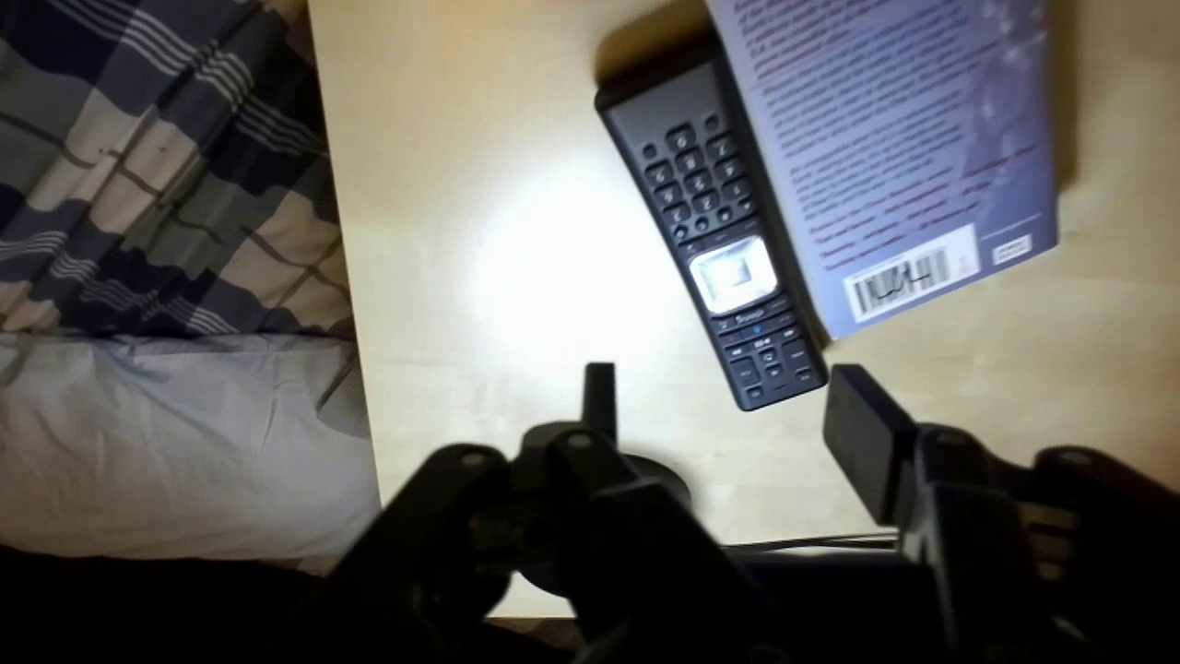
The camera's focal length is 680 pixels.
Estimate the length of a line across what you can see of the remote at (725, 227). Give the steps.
Real size ≈ 4.8 cm
Edges: (669, 250), (776, 207)
Size in pixels = √((776 - 669)² + (250 - 207)²) = 115 px
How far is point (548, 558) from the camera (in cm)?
12.2
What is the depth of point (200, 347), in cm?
88.4
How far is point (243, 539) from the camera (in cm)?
102.2
